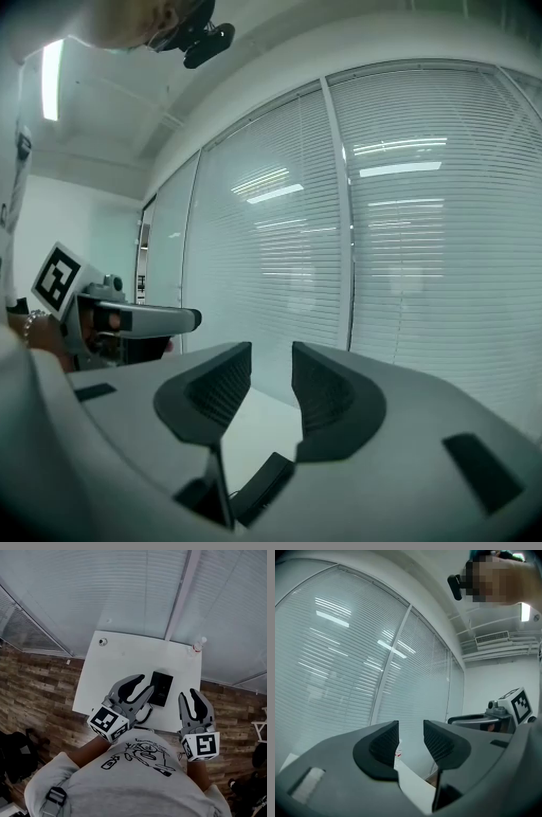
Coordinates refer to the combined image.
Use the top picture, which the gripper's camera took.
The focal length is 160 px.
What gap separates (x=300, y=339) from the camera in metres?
0.595

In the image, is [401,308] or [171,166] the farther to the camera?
[171,166]

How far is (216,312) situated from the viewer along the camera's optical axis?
0.890 meters

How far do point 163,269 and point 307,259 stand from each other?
1.435 meters

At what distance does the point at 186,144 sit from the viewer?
1.455 meters

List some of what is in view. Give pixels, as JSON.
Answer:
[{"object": "telephone", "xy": [261, 481]}]

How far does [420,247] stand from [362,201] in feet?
0.822

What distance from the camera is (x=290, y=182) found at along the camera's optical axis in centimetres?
65.4

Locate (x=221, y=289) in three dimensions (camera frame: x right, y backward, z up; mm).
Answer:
(-276, -875, -104)

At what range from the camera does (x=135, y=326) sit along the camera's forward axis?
11.1 centimetres

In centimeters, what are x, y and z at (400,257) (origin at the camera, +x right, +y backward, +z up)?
(40.4, -41.4, 4.0)

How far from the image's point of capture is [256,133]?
812 mm

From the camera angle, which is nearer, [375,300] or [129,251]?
[375,300]

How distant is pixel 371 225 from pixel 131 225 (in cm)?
347.6

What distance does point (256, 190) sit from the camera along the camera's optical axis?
767mm

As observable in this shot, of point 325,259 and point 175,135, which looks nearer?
point 325,259

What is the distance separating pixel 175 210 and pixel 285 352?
1536 mm

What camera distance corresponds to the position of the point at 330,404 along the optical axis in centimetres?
6.3
